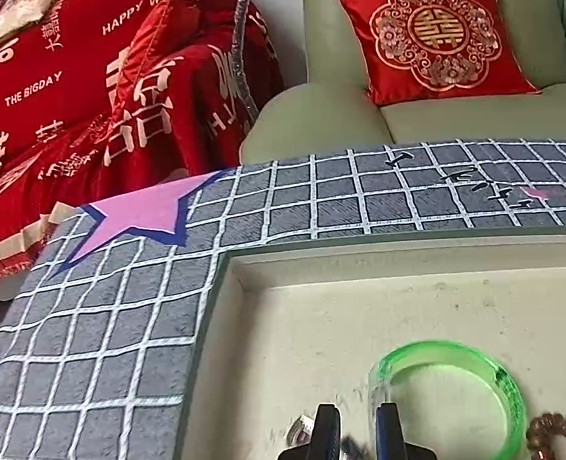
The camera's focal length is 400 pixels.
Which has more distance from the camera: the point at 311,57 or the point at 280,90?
point at 280,90
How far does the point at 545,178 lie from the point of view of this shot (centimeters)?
31.2
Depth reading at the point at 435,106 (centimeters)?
77.1
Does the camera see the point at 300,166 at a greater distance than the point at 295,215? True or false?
true
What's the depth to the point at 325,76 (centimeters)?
100.9
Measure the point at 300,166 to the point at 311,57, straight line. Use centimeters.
76.2
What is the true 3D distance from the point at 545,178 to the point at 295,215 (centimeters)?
23.4
